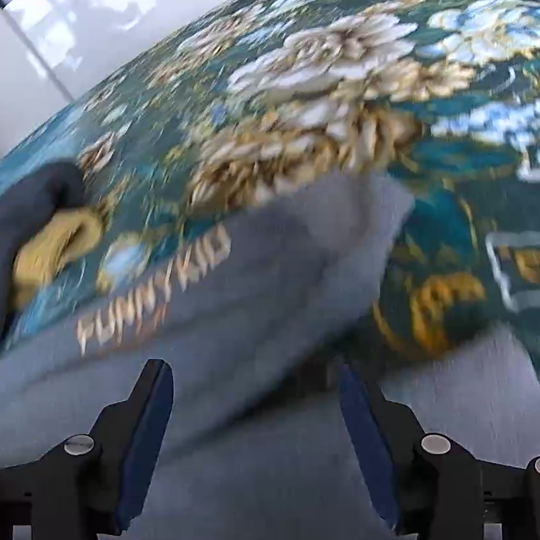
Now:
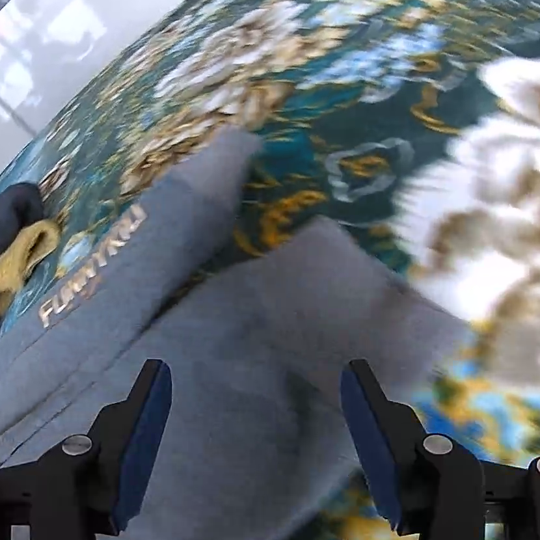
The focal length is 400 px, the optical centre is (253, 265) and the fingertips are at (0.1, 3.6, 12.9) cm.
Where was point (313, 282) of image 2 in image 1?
[490, 410]
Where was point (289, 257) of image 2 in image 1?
[462, 372]
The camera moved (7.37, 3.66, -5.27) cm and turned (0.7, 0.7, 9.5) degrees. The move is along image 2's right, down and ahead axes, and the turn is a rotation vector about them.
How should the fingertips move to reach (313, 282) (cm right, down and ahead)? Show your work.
In image 1: (490, 410)
Lens distortion: too large to triangulate
Depth ≈ 18.8 cm
Right of the camera = (x − centre x) × depth ÷ focal length = (313 − 253) × 18.8 ÷ 400 = 2.8 cm
Down from the camera = (y − centre y) × depth ÷ focal length = (282 − 265) × 18.8 ÷ 400 = 0.8 cm
From the fingertips = (right, down, depth) − fingertips = (2.8, 0.8, 18.8) − (0.1, 3.6, 12.9) = (2.7, -2.8, 5.9) cm
Between the fingers? no
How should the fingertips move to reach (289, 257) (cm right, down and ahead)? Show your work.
In image 1: (462, 372)
Lens distortion: too large to triangulate
Depth ≈ 20.2 cm
Right of the camera = (x − centre x) × depth ÷ focal length = (289 − 253) × 20.2 ÷ 400 = 1.8 cm
Down from the camera = (y − centre y) × depth ÷ focal length = (257 − 265) × 20.2 ÷ 400 = -0.4 cm
From the fingertips = (right, down, depth) − fingertips = (1.8, -0.4, 20.2) − (0.1, 3.6, 12.9) = (1.7, -4.0, 7.3) cm
Between the fingers? no
